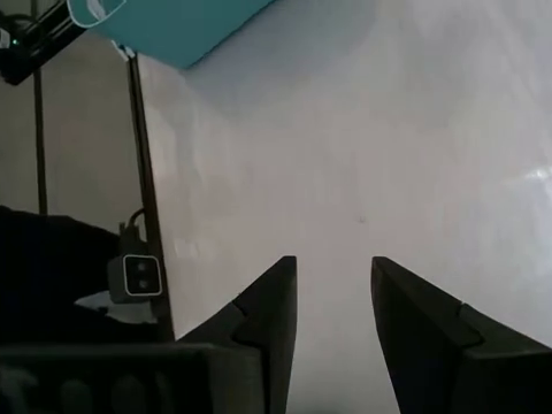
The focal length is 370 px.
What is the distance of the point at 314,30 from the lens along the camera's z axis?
1.266ft

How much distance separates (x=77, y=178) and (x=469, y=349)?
85.04 inches

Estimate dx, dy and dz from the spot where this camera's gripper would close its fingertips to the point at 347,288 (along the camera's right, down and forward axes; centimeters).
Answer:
(4.4, 5.0, 20.8)

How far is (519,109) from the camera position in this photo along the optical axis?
0.28 meters

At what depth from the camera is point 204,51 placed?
17.48 inches

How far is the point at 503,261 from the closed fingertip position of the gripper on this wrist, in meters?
0.21

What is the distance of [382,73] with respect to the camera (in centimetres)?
33.9

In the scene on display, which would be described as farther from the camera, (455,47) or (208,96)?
(208,96)

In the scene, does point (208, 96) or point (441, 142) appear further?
point (208, 96)

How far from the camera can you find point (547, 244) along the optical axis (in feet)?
0.82

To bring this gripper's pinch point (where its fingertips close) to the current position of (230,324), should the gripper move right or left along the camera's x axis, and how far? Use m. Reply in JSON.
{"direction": "left", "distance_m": 0.025}

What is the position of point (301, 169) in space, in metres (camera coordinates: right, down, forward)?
(0.026, -0.036, 0.362)

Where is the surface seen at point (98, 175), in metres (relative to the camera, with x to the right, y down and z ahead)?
(-0.863, -0.154, 1.864)

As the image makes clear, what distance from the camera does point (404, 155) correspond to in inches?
12.37

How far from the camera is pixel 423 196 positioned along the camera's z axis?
300 millimetres

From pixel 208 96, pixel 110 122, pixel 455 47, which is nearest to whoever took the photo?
pixel 455 47

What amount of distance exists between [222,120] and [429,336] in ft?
1.28

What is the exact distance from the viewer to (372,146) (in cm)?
33.0

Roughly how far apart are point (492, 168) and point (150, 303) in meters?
0.36

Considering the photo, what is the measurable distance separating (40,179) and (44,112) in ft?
1.38

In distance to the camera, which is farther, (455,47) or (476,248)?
(455,47)

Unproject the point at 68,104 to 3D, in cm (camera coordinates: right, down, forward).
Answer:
(-114.7, -57.0, 212.5)

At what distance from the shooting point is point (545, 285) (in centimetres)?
24.6

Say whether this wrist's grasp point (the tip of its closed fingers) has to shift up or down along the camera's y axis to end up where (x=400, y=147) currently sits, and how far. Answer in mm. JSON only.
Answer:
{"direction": "up", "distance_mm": 71}

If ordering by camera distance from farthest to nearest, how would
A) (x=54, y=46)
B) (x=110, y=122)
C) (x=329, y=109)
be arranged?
(x=110, y=122)
(x=54, y=46)
(x=329, y=109)

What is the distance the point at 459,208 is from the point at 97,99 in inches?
82.68

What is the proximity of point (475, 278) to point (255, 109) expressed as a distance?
0.27 m
